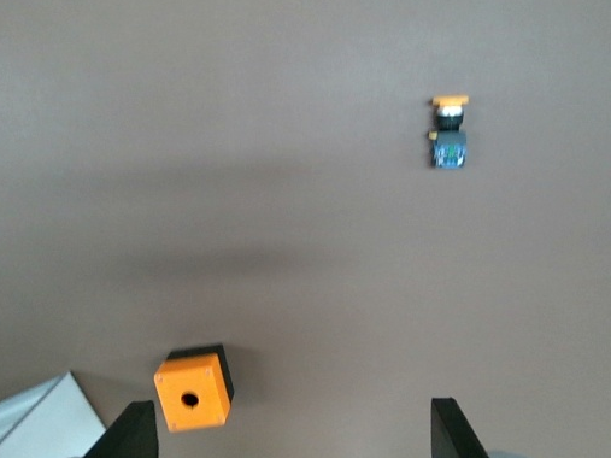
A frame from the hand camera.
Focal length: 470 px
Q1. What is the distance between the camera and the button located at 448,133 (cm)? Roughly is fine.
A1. Around 52 centimetres.

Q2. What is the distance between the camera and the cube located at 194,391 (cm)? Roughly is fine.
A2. Around 56 centimetres.

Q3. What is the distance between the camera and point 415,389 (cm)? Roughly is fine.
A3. Around 61 centimetres.

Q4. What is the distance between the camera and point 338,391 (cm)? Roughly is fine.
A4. Around 62 centimetres.

